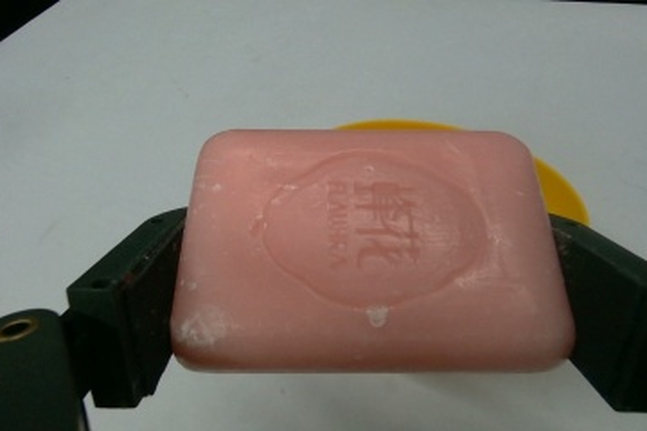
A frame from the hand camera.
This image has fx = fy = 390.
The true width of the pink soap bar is two inches.
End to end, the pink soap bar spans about three inches.
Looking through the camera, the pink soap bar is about three inches away.
